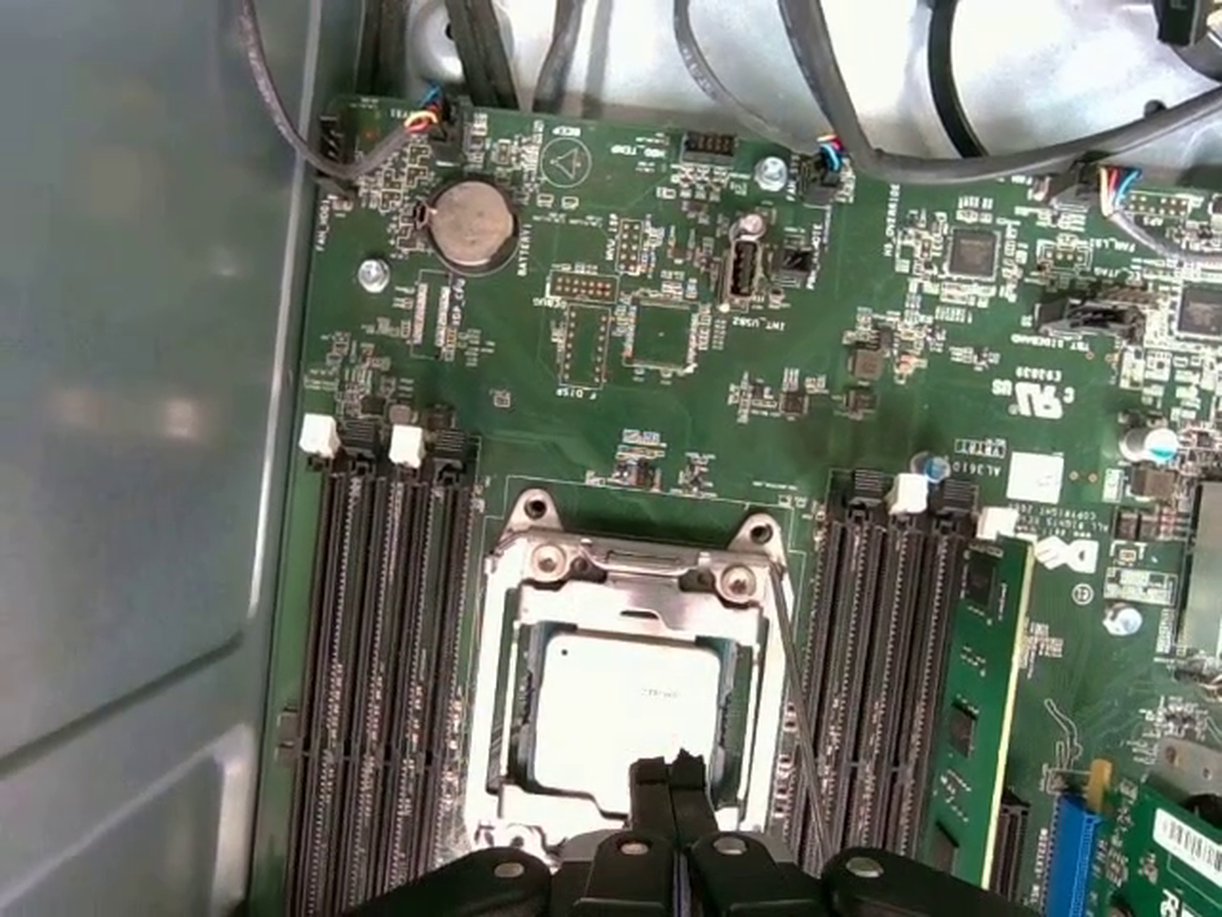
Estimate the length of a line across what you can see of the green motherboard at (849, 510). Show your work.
Actual span ≈ 22.6 cm
Edge pixels: (289, 510), (1198, 510)
Apparent span = 1198 - 289 = 909 px
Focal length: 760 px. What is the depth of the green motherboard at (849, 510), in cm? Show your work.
Distance = focal length × actual span / apparent span = 760 × 22.6 / 909 = 18.9 cm
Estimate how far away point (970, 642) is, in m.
0.173
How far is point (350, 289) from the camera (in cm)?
18.7
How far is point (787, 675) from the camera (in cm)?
18.8
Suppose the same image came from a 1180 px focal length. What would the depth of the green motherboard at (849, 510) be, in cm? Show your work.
Distance = focal length × actual span / apparent span = 1180 × 22.6 / 909 = 29.3 cm
